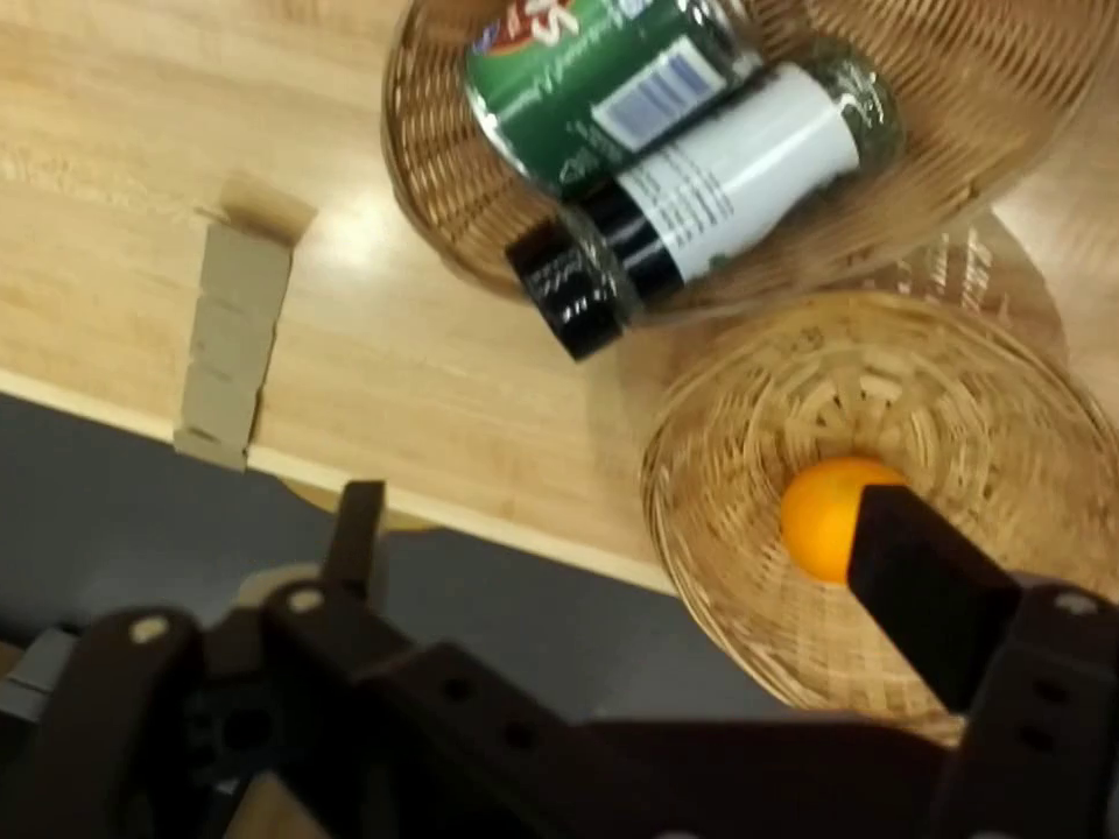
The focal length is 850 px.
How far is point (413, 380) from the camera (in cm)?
43.1
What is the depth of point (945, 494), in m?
0.37
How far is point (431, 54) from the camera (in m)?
0.29
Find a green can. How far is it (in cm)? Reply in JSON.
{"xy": [596, 73], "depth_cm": 25.4}
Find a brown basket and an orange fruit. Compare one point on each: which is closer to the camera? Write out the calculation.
Brown basket: pixel (990, 65), depth ~ 26.9 cm
Orange fruit: pixel (823, 493), depth ~ 35.5 cm
Depths: 26.9 < 35.5
Closer: brown basket
